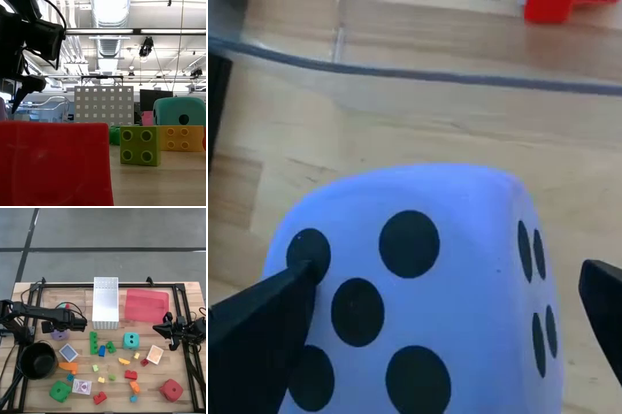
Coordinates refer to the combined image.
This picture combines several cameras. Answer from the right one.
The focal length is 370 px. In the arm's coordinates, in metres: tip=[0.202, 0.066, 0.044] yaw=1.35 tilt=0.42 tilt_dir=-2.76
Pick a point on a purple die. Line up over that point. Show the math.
Purple die: pixel (414, 300)
Spot straight below the gripper: (451, 275)
Error right in the picture ≈ -0.005 m
Error up in the picture ≈ -0.003 m
Picture right, in the arm's axes = (cos(yaw), sin(yaw)) = (cos(1.35), sin(1.35)) = (0.219, 0.976)
Picture up, in the arm's axes = (-sin(yaw), cos(yaw)) = (-0.976, 0.219)
Move = error right * picture right + error up * picture up = -0.005 * (0.219, 0.976) + (-0.003) * (-0.976, 0.219) = (0.002, -0.006) m
Target = tip + move = (0.202, 0.066) + (0.002, -0.006) = (0.204, 0.060) m
Length of the move = sqrt(0.002^2 + (-0.006)^2) = 0.006 m
Lined up before moving (within 0.02 m)? 0.006 < 0.02, so yes
